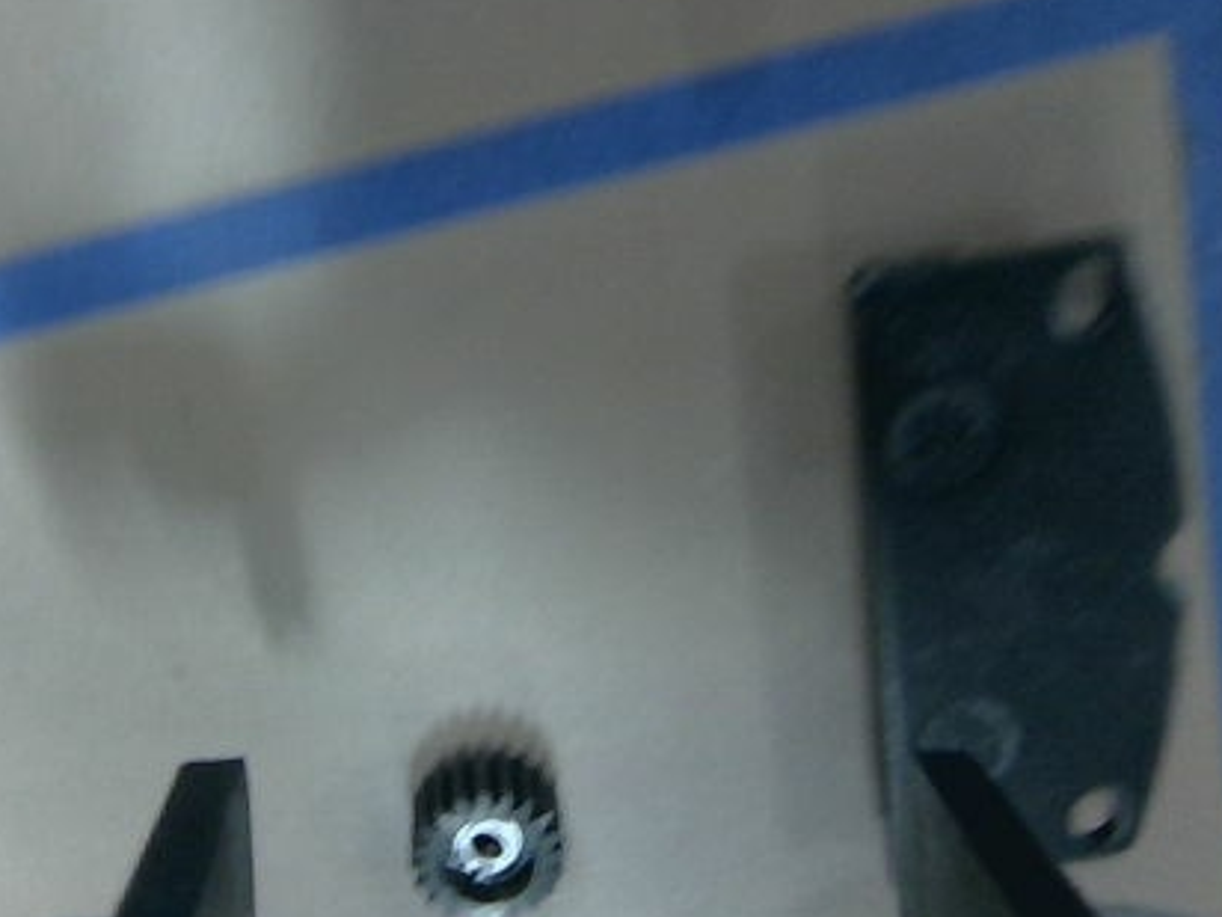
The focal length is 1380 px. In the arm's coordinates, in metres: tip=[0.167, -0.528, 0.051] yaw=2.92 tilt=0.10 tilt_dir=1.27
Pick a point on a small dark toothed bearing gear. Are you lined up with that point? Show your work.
Small dark toothed bearing gear: at (487, 823)
Spot straight below the gripper: (550, 624)
Gap right in the picture ≈ -0.010 m
Gap up in the picture ≈ -0.033 m
Picture right, in the arm's axes = (cos(yaw), sin(yaw)) = (cos(2.92), sin(2.92)) = (-0.976, 0.220)
Picture up, in the arm's axes = (-sin(yaw), cos(yaw)) = (-0.220, -0.976)
Move = gap right · picture right + gap up · picture up = -0.010 · (-0.976, 0.220) + (-0.033) · (-0.220, -0.976) = (0.017, 0.030) m
Target = tip + move = (0.167, -0.528) + (0.017, 0.030) = (0.184, -0.498) m
Length of the move = √(0.017² + 0.030²) = 0.034 m
Lined up (within 0.02 m)? 0.034 ≥ 0.02, so no
